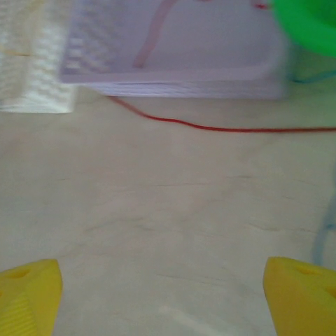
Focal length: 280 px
From where the picture was taken, the bright green plastic tub at (x=328, y=32) is about 6.3 in away.
Aiming the tool tip at the bright green plastic tub at (x=328, y=32) without moving forward requires 3.9 in to the right and 2.9 in up.
